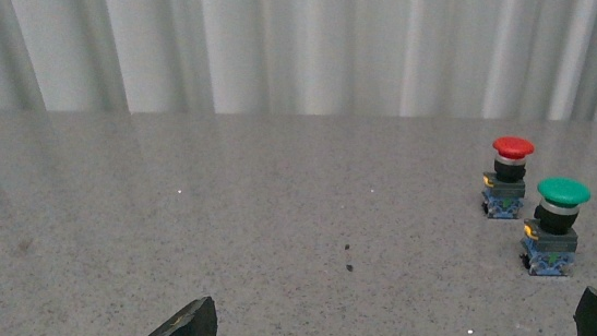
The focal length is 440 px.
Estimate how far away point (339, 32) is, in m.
0.69
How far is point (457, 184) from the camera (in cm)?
50.6
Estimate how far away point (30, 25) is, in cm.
67.6
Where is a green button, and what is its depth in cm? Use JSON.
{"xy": [563, 192], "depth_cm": 32.5}
